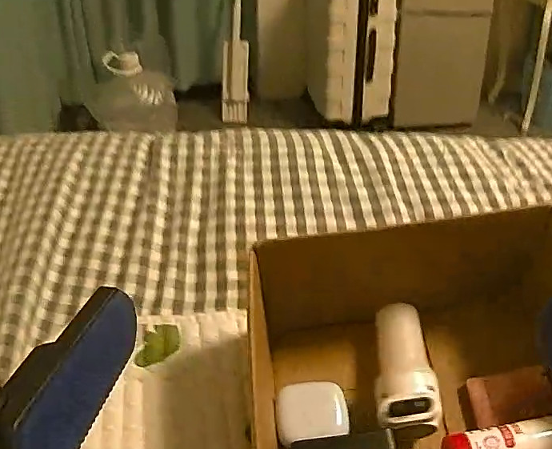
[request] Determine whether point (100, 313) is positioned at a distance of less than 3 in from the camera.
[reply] No
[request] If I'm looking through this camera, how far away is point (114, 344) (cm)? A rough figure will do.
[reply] 10 cm.
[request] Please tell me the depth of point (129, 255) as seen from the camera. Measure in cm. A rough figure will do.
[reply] About 43 cm from the camera.
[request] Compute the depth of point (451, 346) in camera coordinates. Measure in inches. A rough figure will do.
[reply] 14 in, roughly.
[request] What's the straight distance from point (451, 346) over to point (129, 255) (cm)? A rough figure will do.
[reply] My estimate is 28 cm.
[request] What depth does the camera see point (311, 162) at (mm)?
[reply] Point (311, 162) sits about 506 mm away.
